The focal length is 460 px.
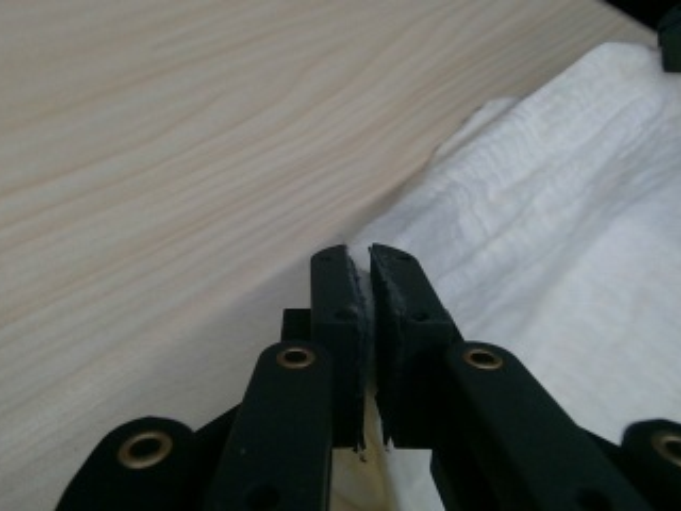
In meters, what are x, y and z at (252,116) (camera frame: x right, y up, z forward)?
(-0.043, 0.067, 0.222)

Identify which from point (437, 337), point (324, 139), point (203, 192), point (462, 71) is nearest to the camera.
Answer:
point (437, 337)

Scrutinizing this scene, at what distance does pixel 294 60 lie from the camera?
0.25 meters

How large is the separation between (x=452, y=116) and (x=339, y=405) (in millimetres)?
205

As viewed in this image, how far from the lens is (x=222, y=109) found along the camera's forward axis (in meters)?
0.22

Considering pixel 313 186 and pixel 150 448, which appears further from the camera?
pixel 313 186

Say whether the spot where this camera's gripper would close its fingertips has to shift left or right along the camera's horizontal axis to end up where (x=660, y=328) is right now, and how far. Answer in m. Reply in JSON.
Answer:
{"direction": "right", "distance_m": 0.130}

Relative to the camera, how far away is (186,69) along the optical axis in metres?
0.23

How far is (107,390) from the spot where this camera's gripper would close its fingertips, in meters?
0.09

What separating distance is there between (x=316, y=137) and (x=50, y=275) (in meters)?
0.13

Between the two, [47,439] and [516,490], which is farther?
[47,439]

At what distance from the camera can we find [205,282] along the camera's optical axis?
17.1 centimetres

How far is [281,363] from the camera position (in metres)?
0.07

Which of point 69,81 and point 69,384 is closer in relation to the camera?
point 69,384

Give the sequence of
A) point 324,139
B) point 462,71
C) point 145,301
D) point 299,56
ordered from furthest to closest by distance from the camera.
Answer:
point 462,71
point 299,56
point 324,139
point 145,301

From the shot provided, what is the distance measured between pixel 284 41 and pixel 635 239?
0.682ft

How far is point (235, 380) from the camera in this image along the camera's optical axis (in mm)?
154

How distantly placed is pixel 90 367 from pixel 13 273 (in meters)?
0.05

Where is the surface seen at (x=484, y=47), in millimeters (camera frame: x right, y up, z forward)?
(89, 130, 292)

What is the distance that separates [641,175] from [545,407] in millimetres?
224

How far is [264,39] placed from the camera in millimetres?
256

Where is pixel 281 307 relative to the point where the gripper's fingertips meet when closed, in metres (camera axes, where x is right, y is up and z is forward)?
(-0.026, -0.012, 0.057)

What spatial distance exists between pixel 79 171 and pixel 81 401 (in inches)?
3.78

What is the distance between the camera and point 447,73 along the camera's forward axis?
27.0 cm

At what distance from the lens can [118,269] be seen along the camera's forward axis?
0.17m

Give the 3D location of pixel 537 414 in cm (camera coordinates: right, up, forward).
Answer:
(2.6, -2.1, 6.2)

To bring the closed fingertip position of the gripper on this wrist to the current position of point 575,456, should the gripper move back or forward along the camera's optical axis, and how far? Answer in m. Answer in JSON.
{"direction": "back", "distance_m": 0.060}
